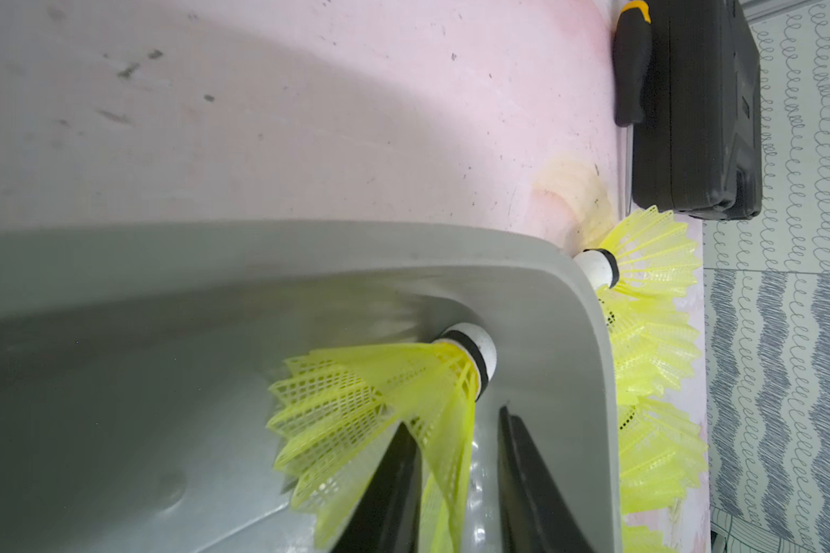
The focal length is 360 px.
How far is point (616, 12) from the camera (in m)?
0.293
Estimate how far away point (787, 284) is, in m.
0.486
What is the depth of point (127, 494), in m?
0.084
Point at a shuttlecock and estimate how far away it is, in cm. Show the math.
Position in the image: (642, 261)
Edge pixels: (612, 288), (685, 233)
Apparent size = sqrt((685 - 612)^2 + (288 - 233)^2) = 91 px
Actual size ≈ 5.9 cm
Distance from the camera = focal length * actual size / apparent size = 360 * 5.9 / 91 = 23.3 cm
